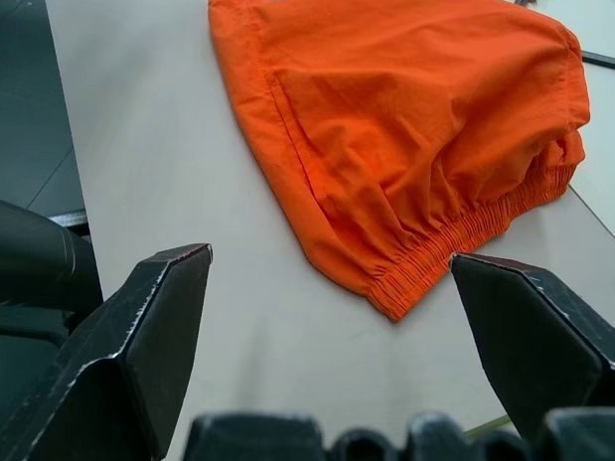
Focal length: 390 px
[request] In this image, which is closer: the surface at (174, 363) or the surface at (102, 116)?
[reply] The surface at (174, 363) is in front.
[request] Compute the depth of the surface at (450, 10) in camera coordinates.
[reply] 27.7 centimetres from the camera.
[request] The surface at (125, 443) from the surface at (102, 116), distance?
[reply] Around 28.1 centimetres.
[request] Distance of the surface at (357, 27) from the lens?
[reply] That's 30.1 centimetres.
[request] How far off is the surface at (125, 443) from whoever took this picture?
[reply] The depth is 6.1 centimetres.
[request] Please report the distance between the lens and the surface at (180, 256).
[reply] Somewhere near 8.2 centimetres.
